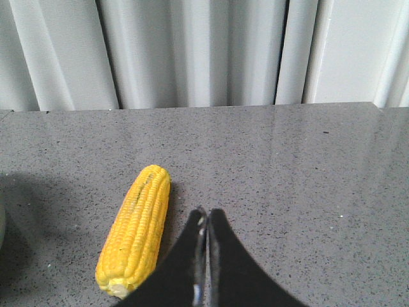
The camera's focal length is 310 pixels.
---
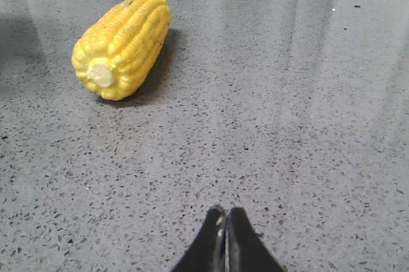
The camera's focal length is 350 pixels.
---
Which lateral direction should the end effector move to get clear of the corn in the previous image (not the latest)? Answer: right
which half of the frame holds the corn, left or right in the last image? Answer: left
